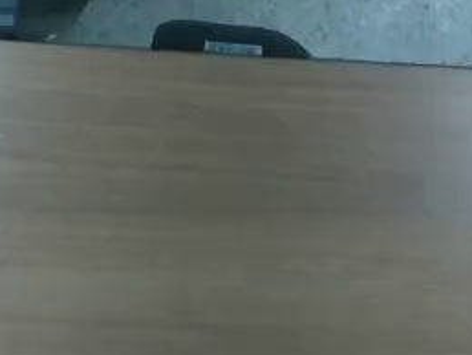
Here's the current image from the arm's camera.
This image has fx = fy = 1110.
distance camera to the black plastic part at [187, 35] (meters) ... 0.900
